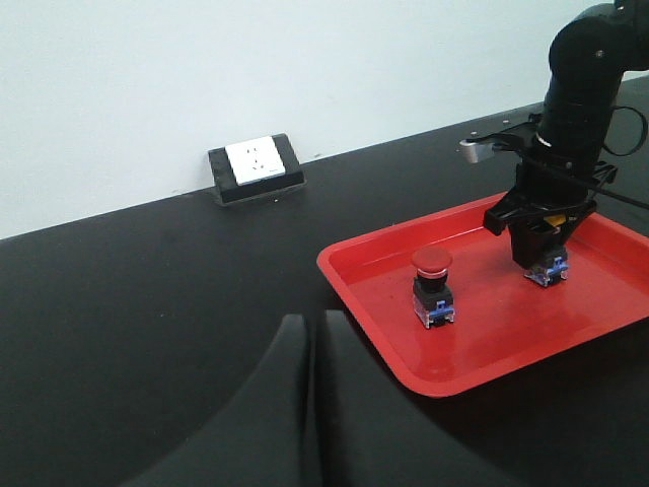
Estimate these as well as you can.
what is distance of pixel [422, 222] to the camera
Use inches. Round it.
25 inches.
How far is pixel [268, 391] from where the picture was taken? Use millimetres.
81 millimetres.
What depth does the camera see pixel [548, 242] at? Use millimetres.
508 millimetres.
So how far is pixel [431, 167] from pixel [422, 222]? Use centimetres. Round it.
25 centimetres.
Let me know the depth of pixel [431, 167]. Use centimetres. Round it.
85 centimetres.
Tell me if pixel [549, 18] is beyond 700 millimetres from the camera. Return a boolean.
True
